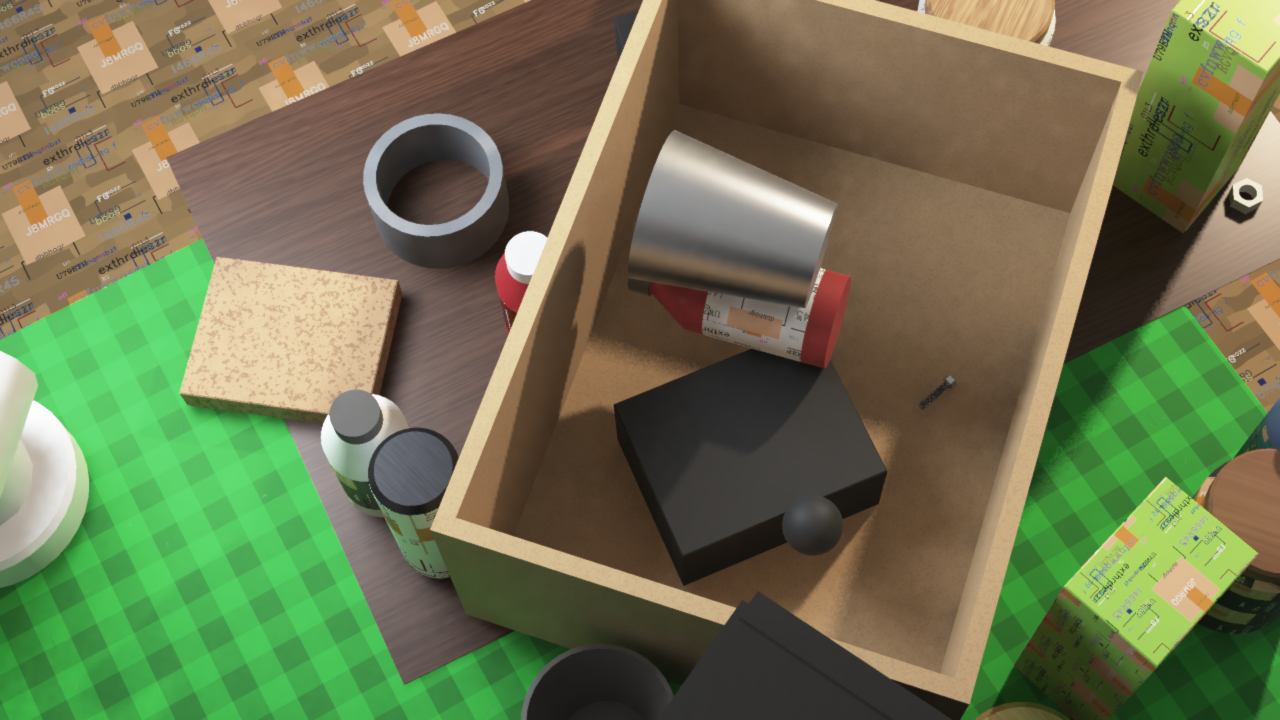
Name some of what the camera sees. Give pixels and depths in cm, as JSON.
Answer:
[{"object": "can", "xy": [413, 492], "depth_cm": 105.3}]

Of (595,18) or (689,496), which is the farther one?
(595,18)

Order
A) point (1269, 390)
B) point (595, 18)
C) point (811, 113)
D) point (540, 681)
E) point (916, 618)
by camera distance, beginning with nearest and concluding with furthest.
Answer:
point (540, 681), point (916, 618), point (811, 113), point (595, 18), point (1269, 390)

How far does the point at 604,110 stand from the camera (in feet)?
3.631

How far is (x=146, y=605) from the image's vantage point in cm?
117.2

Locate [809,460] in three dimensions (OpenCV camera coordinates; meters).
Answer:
(0.103, 0.061, 1.126)

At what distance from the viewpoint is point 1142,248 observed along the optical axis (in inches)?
49.15

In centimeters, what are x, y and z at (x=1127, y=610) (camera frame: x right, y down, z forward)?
(25.6, 13.1, 97.5)

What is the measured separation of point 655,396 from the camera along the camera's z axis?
114.6cm

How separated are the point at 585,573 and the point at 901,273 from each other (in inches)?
14.37

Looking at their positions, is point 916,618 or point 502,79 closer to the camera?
point 916,618

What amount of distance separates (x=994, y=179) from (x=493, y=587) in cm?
44.6

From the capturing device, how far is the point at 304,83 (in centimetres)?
208.5

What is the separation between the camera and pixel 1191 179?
119.7 centimetres

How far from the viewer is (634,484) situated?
1190 millimetres

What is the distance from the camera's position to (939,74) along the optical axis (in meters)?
1.160

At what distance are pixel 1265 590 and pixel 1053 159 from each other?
12.30 inches

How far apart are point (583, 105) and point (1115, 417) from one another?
0.422m
